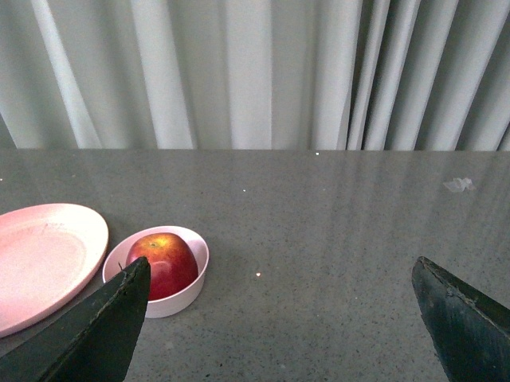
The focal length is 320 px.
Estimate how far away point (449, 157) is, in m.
0.690
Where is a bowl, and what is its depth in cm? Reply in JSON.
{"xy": [181, 295], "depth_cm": 33.6}
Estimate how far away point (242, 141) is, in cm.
72.2
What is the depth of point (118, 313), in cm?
8.0
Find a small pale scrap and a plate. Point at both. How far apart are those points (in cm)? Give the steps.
Small pale scrap: pixel (459, 185), depth: about 59.0 cm
Plate: pixel (43, 258), depth: about 43.1 cm
Offset across the image: about 68.1 cm
Depth offset = 59.0 - 43.1 = 15.9 cm
Distance = sqrt(offset across the image^2 + depth offset^2) = sqrt(68.1^2 + 15.9^2) = 69.9 cm
